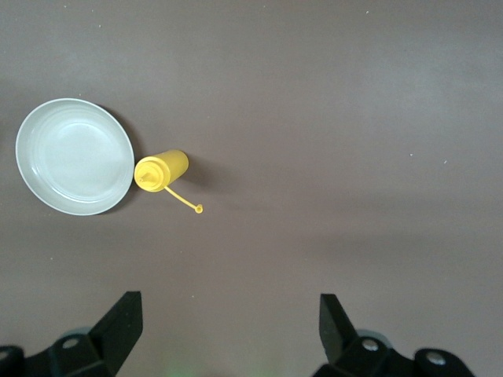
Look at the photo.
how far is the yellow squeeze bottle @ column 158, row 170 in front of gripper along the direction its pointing 23.5 cm more.
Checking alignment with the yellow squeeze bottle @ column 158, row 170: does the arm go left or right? Left, judging by the image.
